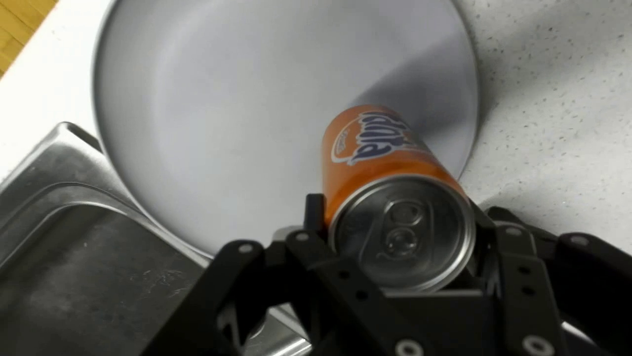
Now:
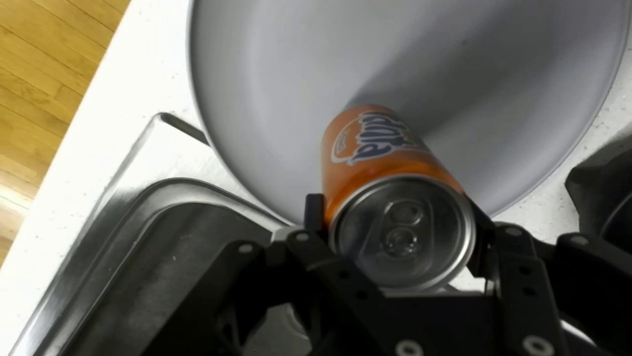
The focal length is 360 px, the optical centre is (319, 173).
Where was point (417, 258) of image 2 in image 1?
moved
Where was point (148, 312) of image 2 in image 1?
[52, 293]
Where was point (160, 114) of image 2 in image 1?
[65, 123]
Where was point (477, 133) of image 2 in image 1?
hidden
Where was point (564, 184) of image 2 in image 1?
hidden
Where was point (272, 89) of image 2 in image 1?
[173, 121]
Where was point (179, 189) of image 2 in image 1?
[79, 191]
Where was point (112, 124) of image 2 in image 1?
[16, 124]
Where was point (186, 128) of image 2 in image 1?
[89, 140]
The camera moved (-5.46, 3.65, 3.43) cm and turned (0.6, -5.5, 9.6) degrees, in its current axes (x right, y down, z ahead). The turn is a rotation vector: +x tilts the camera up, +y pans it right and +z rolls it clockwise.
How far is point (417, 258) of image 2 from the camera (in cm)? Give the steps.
Match in image 1: it moved, so can't triangulate
Estimated depth ≈ 14.4 cm
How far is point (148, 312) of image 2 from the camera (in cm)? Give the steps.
Match in image 1: (52, 293)
Lens distortion: small
Without the rotation = (52, 293) rotated by (-0.6, 5.5, -9.6) degrees = (123, 328)
Parallax in x = 123 - 148 = -25 px
Pixels from centre = 123 - 319 = -196 px
Depth = (focal length * move right - pixels from centre * move ahead) / parallax = (360 * (-5.46) - (-196) * 3.43) / (-25) = (-1965.6 - (-672.28)) / (-25) = -1293.32 / (-25) = 51.7 cm
